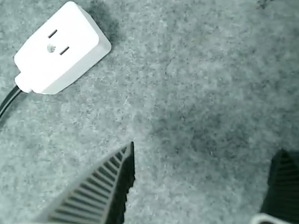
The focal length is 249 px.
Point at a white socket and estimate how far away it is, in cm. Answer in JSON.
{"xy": [60, 46], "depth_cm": 10.9}
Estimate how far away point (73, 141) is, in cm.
12.7
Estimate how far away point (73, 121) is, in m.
0.127
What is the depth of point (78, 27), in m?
0.107
